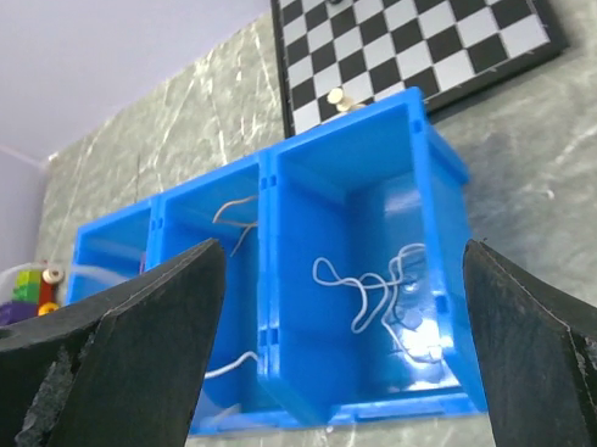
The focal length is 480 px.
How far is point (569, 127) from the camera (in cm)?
41.6
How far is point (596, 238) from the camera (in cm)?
37.6
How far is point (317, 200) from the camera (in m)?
0.466
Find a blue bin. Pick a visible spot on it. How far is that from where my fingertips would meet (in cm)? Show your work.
Where the fingertips would meet: at (343, 250), depth ≈ 14.9 cm
Blue bin: at (366, 186), depth ≈ 50.0 cm
Ahead = object depth − fingertip depth = 50.0 − 14.9 = 35.1 cm
Right of the fingertips ≈ 1.1 cm
Down from the fingertips ≈ -2.3 cm
Total distance = √(ahead² + right² + down²) = √(35.1² + 1.1² + (-2.3)²) = 35.2 cm
